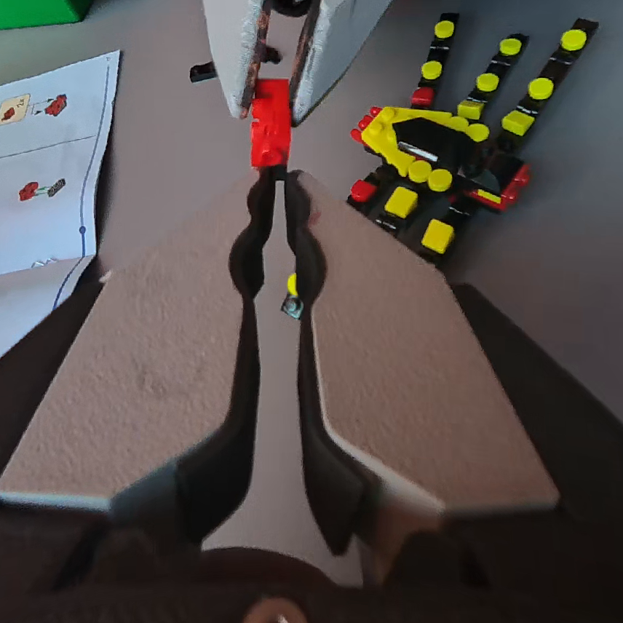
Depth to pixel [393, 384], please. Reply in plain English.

81 mm, roughly.

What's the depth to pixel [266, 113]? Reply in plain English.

127 mm, roughly.

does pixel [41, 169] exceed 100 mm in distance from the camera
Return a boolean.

True

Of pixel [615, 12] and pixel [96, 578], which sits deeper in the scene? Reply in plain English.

pixel [615, 12]

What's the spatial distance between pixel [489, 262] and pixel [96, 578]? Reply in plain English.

Estimated: 171 mm.

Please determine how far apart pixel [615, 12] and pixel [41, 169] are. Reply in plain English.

Around 266 mm.

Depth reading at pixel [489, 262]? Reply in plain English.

About 204 mm from the camera.

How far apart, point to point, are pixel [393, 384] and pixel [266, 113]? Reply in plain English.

My estimate is 74 mm.

